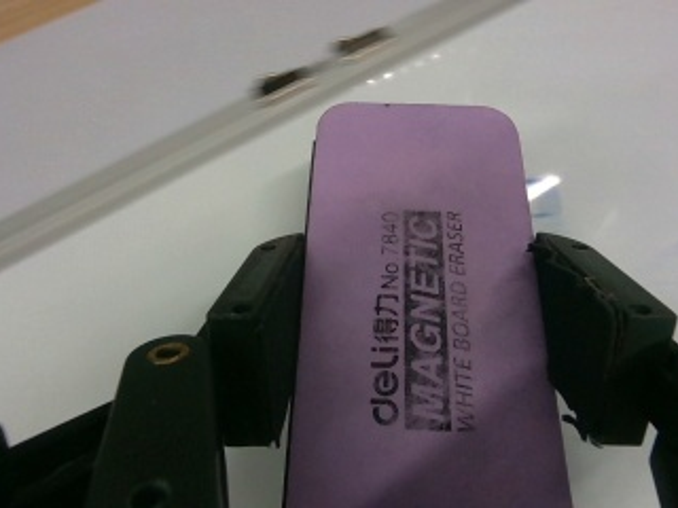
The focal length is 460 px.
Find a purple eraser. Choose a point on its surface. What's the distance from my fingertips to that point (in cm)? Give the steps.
Where the fingertips would meet: pixel (414, 284), depth ≈ 11.4 cm
Purple eraser: pixel (426, 430), depth ≈ 7.6 cm
Ahead = object depth − fingertip depth = 7.6 − 11.4 = -3.8 cm
Right of the fingertips ≈ -0.1 cm
Down from the fingertips ≈ 2.2 cm
Distance = √(ahead² + right² + down²) = √((-3.8)² + (-0.1)² + 2.2²) = 4.4 cm
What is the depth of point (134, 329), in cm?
12.9
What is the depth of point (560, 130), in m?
0.146
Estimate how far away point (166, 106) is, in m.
0.177
